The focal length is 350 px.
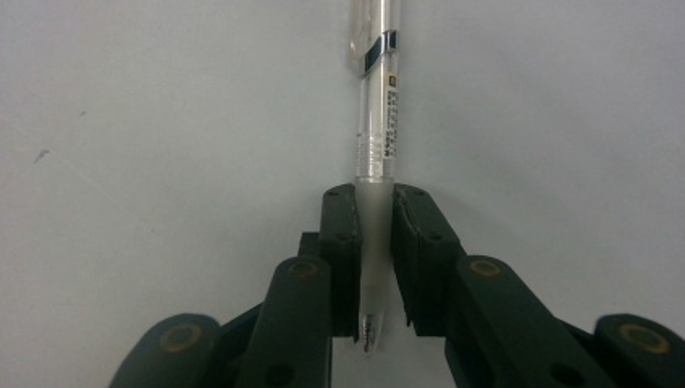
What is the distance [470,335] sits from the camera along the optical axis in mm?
62

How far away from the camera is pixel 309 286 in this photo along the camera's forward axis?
66 mm

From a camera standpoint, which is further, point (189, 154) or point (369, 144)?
point (189, 154)

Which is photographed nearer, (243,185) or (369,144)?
(369,144)

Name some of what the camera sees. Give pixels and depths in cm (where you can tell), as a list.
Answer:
- clear pen [377, 122]
- white worktop [146, 122]: 11.3 cm

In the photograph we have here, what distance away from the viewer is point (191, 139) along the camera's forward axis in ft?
0.373

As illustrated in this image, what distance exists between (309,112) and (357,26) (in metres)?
0.029

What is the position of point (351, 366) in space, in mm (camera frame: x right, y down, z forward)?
(3, 52, 106)

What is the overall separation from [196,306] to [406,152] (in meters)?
0.087

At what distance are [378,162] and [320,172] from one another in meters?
0.028

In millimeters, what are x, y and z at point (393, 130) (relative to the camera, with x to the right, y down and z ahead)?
(14, -17, 95)

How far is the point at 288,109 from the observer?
11.3cm

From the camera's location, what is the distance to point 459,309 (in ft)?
0.218

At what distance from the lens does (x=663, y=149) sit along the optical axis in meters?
0.113

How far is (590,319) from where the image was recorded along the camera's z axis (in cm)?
11.8

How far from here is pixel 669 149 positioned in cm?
11.3
